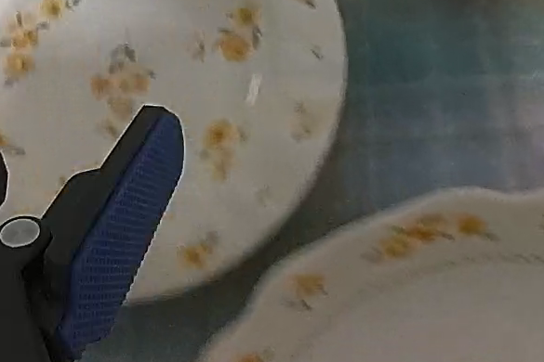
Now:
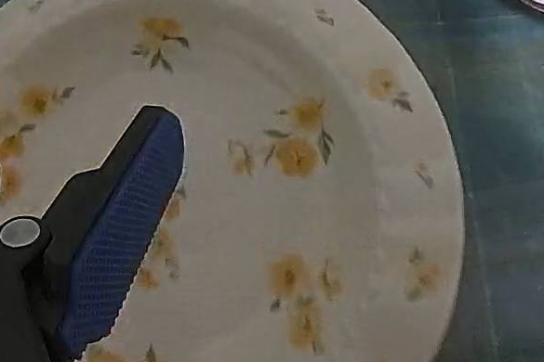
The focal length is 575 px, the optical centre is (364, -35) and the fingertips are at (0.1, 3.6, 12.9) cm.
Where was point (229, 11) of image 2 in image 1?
out of view
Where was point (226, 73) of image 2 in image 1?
out of view
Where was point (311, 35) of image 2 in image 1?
out of view
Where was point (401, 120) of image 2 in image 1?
[308, 15]
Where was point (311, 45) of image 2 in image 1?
out of view
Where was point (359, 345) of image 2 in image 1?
[253, 175]
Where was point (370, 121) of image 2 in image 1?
[287, 16]
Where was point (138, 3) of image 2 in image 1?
out of view
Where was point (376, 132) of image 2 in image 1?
[290, 25]
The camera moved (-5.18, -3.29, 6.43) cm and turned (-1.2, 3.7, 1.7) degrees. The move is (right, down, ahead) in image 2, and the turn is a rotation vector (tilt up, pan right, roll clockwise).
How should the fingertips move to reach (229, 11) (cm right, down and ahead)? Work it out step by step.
In image 1: out of view, so can't triangulate
Estimated depth ≈ 21.0 cm
Right of the camera = (x − centre x) × depth / focal length = (229 − 364) × 21.0 / 575 = -4.9 cm
Down from the camera = (y − centre y) × depth / focal length = (11 − (-35)) × 21.0 / 575 = 1.7 cm
From the fingertips = (right, down, depth) − fingertips = (-4.9, 1.7, 21.0) − (0.1, 3.6, 12.9) = (-5.0, -1.9, 8.1) cm
Between the fingers? no
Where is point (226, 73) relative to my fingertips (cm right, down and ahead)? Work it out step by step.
In image 1: out of view, so can't triangulate
Estimated depth ≈ 21.1 cm
Right of the camera ≈ -5.2 cm
Down from the camera ≈ 4.1 cm
From the fingertips = (right, down, depth) − fingertips = (-5.2, 4.1, 21.1) − (0.1, 3.6, 12.9) = (-5.3, 0.5, 8.2) cm
Between the fingers? no
